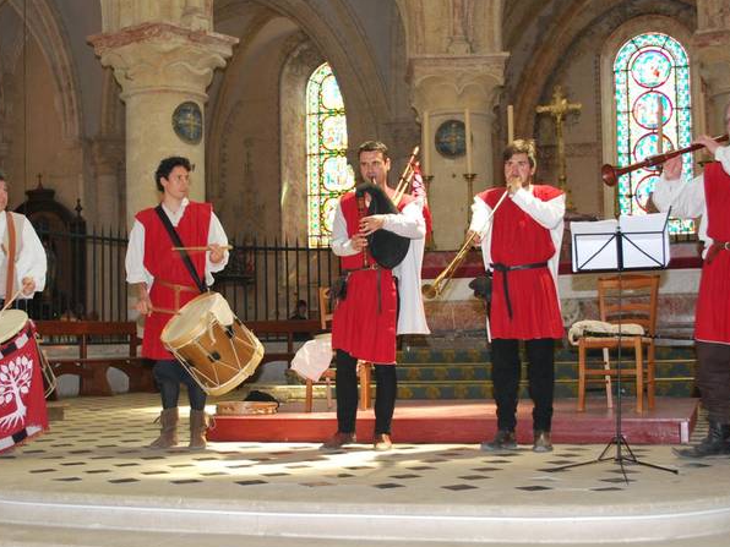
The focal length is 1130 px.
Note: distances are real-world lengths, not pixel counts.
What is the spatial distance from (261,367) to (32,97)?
10.1 m

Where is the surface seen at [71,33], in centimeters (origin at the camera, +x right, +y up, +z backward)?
(-590, 482, -2273)

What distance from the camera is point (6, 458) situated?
7.04 meters

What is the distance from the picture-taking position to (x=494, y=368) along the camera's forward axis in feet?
22.3

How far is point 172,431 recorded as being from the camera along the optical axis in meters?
7.35

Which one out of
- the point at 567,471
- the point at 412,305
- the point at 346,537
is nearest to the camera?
the point at 346,537

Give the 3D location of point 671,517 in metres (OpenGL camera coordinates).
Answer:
(1.28, -1.02, -4.75)

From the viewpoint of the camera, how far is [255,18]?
25111 millimetres

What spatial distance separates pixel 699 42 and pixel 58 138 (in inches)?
539

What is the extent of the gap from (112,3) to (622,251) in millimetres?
10062

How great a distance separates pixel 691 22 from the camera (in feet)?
79.1

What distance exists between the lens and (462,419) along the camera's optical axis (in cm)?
768

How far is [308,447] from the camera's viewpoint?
7.55 m

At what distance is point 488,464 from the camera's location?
250 inches

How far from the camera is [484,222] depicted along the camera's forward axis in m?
6.69

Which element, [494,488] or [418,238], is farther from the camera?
[418,238]

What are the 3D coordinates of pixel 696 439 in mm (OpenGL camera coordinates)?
(2196, -1105, -7561)

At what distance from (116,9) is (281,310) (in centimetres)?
1127

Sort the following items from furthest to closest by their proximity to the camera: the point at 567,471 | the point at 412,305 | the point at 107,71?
the point at 107,71, the point at 412,305, the point at 567,471

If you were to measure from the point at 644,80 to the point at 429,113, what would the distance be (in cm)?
1053

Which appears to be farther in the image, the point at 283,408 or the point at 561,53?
the point at 561,53

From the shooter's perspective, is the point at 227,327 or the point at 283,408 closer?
the point at 227,327

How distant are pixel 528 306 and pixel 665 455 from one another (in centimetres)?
118
